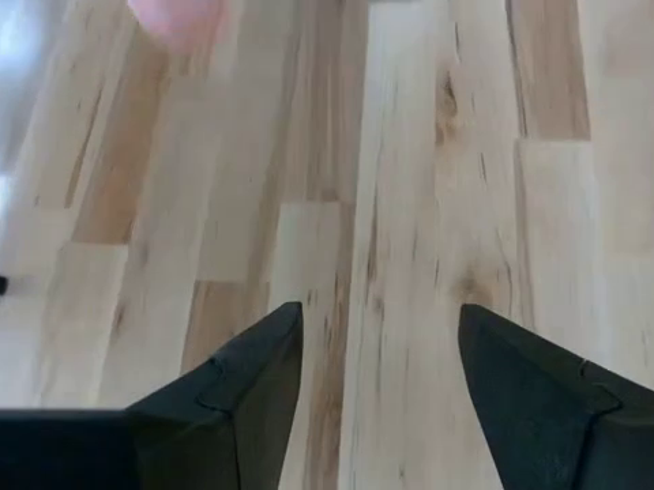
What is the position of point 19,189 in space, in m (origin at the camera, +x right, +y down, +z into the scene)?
(-0.200, -0.036, 0.296)

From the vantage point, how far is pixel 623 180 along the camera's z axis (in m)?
0.24

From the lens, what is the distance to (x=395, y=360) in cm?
23.0

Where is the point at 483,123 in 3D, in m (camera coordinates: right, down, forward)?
(0.095, -0.074, 0.263)

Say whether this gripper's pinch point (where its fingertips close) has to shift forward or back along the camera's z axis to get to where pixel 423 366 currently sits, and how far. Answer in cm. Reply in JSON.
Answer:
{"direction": "forward", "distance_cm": 11.8}

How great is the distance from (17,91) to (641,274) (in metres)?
0.42

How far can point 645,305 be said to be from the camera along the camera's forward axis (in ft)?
0.72

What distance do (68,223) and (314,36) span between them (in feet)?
0.66

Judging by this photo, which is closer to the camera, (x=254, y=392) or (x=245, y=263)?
(x=254, y=392)

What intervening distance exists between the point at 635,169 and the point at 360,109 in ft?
0.54

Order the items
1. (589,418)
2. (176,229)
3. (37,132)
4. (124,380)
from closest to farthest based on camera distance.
(589,418), (124,380), (176,229), (37,132)

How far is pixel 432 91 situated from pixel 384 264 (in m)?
0.12

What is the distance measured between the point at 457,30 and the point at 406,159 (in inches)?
3.95

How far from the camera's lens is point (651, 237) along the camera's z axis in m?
0.23

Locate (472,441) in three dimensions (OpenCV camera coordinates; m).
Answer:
(0.072, 0.097, 0.213)

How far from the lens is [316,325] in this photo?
0.24m

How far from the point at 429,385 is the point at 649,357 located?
0.365 feet

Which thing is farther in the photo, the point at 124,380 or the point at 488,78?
the point at 488,78

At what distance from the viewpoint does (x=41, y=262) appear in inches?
10.93

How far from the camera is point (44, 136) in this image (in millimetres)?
307

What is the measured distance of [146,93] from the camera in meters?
0.31

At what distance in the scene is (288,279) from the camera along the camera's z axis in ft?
0.83

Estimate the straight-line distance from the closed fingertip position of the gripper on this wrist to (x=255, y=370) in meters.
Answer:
0.05

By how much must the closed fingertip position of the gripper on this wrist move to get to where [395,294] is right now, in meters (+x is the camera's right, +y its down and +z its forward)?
(0.022, 0.007, 0.132)

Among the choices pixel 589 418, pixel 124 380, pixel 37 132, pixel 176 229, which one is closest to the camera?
pixel 589 418

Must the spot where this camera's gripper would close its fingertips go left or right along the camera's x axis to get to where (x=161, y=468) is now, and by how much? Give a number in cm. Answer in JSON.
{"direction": "left", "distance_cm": 3.1}
